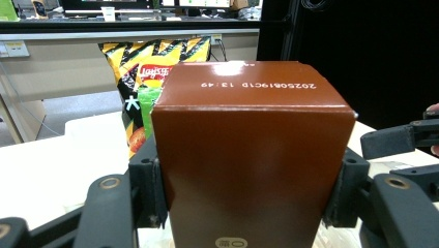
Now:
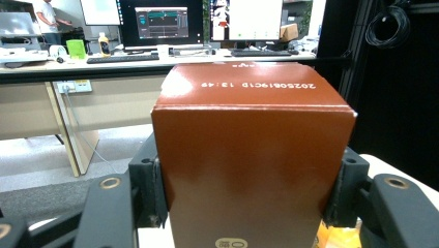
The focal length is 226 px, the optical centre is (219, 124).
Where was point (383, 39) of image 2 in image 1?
[315, 3]
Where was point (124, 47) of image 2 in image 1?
[64, 10]
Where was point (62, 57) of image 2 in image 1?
out of view
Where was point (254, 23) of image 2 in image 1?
out of view
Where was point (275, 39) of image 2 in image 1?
[226, 7]
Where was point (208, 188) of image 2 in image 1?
moved
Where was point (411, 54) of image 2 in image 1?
[337, 16]
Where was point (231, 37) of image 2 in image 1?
[181, 3]
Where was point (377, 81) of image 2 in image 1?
[312, 42]
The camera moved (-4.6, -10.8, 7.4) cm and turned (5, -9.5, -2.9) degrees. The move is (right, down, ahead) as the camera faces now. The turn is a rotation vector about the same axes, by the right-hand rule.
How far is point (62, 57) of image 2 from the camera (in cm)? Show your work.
In image 1: out of view, so can't triangulate
Depth ≈ 138.2 cm
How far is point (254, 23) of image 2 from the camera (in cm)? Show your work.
In image 1: out of view, so can't triangulate
Depth ≈ 178.1 cm
